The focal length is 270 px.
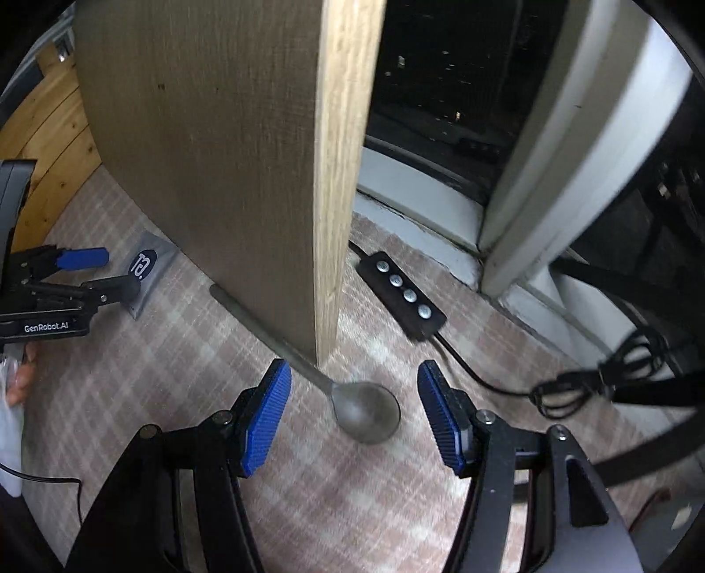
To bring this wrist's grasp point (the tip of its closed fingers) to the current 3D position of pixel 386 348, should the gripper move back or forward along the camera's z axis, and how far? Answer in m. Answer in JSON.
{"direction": "forward", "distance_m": 0.054}

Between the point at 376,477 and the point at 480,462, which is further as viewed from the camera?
the point at 376,477

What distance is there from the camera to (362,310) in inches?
7.72

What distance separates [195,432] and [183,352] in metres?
0.139

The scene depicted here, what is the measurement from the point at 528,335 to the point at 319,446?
176 mm

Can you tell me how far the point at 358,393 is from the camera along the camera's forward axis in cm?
17.8

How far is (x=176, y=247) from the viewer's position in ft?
0.666

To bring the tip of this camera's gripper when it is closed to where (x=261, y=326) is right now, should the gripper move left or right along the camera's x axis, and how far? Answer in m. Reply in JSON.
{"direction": "left", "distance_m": 0.067}

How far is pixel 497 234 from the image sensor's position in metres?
0.158

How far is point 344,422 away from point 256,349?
80 mm

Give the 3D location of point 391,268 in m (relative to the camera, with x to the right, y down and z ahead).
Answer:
(0.026, -0.016, 0.178)

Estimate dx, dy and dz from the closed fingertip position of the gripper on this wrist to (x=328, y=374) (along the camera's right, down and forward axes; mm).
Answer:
(-18, 20, 54)

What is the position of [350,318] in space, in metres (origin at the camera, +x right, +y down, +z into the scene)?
(-0.002, 0.018, 0.195)

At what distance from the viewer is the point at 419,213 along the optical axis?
18.9 centimetres

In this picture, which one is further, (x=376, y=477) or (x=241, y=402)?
(x=376, y=477)

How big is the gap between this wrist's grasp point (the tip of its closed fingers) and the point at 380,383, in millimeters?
60

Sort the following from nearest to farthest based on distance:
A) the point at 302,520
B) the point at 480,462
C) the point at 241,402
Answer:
the point at 480,462 → the point at 241,402 → the point at 302,520

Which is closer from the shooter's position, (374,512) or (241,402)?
(241,402)

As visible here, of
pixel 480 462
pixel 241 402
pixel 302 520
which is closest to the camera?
pixel 480 462

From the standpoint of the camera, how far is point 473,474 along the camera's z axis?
6.1cm

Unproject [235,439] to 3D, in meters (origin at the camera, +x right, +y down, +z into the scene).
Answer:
(-0.036, 0.044, 0.068)

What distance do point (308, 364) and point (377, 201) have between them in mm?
135

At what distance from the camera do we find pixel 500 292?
0.168 meters

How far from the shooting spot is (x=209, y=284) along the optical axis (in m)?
0.194

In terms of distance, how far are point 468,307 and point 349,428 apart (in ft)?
0.388

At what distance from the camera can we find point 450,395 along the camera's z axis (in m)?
0.089

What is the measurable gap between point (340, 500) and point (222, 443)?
5.35 inches
